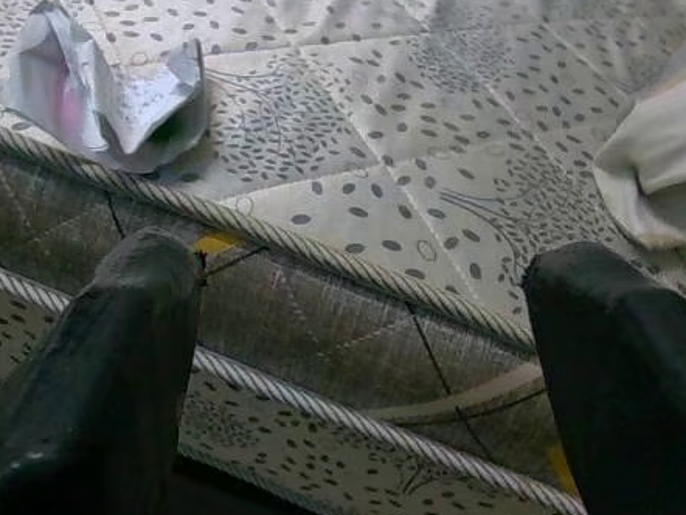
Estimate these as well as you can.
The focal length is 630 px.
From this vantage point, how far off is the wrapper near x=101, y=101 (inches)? 10.2 inches.
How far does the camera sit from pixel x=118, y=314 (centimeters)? 7.0 centimeters.
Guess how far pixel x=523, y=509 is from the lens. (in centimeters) 30.3 centimeters.
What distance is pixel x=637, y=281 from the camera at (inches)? 3.1 inches.
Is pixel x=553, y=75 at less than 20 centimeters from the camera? No.
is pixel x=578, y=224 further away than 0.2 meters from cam Yes.
